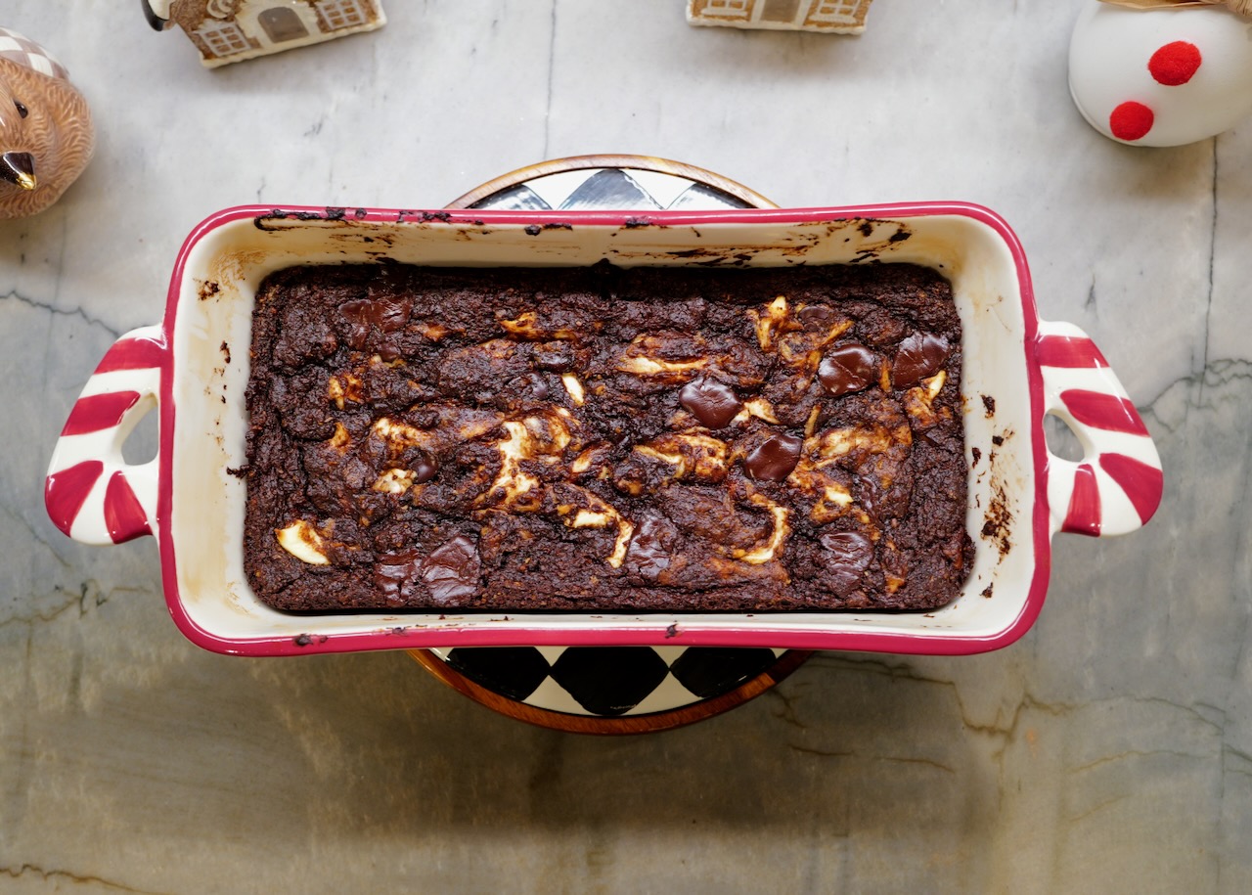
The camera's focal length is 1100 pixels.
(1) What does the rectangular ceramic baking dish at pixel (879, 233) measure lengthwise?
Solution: 290 millimetres
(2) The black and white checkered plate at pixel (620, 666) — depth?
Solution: 342 millimetres
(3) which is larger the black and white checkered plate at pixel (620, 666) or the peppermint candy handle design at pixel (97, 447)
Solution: The black and white checkered plate
